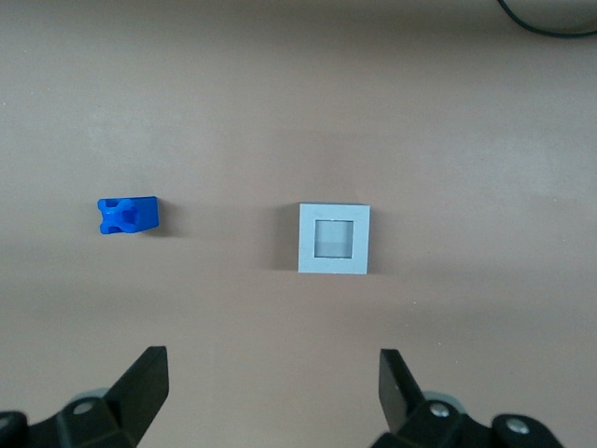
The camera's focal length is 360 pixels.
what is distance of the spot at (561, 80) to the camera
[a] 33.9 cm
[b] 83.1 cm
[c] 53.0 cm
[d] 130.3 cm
c
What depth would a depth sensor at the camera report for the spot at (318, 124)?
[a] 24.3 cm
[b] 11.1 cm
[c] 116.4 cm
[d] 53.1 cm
d
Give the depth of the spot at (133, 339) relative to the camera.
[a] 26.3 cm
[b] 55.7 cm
b
